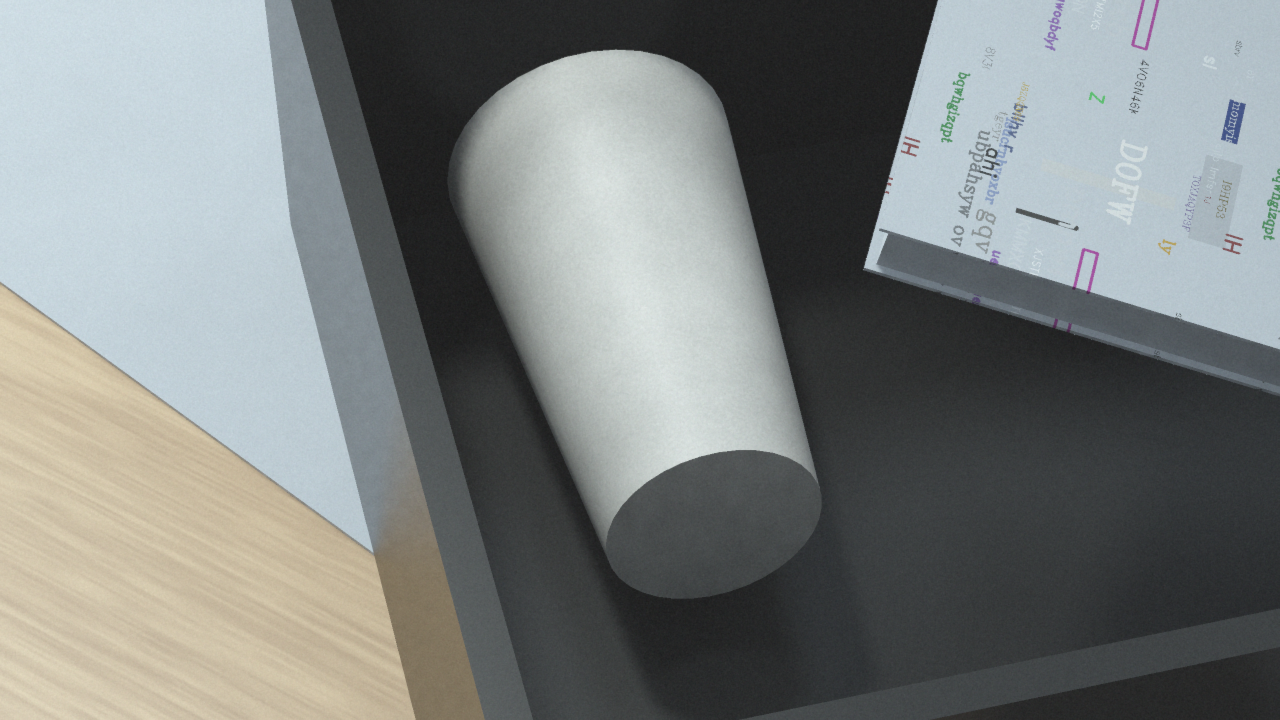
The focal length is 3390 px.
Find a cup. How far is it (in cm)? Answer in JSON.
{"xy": [642, 315], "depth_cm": 70.2}
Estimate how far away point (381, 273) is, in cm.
63.0
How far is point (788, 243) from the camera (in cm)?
79.8
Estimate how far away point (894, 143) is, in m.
0.821
